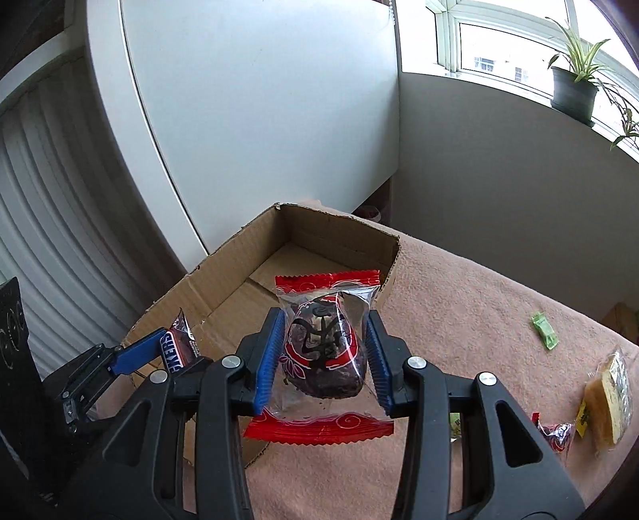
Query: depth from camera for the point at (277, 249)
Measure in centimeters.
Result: approx. 32.6 cm
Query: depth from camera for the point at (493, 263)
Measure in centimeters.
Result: approx. 67.6 cm
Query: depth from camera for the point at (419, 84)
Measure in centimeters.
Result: approx. 51.2 cm
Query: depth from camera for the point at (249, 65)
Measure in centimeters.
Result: approx. 24.2 cm
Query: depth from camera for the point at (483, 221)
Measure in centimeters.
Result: approx. 63.0 cm
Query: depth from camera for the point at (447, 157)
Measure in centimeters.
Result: approx. 59.5 cm
